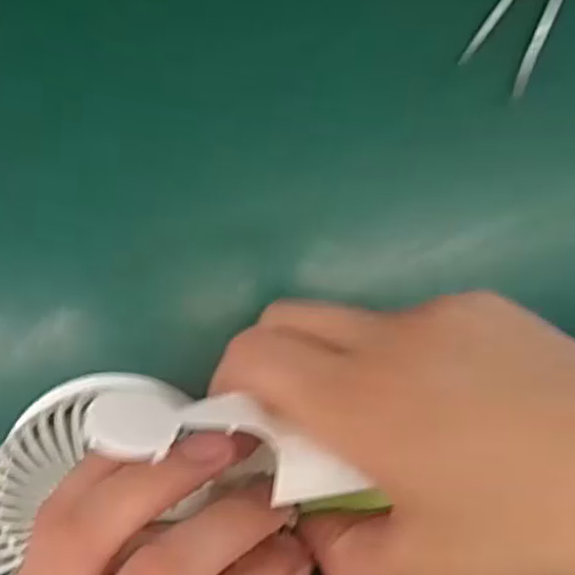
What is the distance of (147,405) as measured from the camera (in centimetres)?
18.6

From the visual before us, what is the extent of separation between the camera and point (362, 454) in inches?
7.17

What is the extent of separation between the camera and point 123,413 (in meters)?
0.180

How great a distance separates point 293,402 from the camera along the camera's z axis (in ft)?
0.630

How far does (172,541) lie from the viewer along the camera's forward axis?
0.174m

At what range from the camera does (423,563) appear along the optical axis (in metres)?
0.184

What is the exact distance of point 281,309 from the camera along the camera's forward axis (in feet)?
0.734

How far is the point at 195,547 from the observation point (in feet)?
0.576

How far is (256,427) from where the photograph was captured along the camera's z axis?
0.191 m
